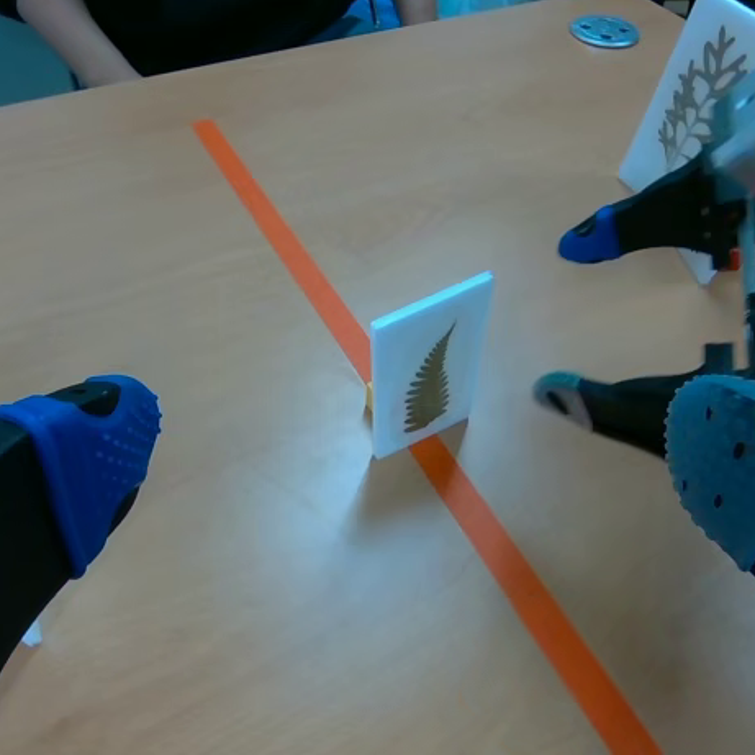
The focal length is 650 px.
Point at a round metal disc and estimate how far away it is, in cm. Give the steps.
Position in the image: (598, 30)
Edge pixels: (570, 27), (637, 35)
Apparent span = √((637 - 570)² + (35 - 27)²) = 67 px
Physical span ≈ 7.1 cm
Depth = focal length × physical span / apparent span = 650 × 7.1 / 67 = 68.9 cm
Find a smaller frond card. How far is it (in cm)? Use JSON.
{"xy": [428, 344], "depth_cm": 30.8}
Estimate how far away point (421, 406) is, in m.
0.341
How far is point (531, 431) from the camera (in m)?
0.371
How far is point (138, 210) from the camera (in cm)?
47.5
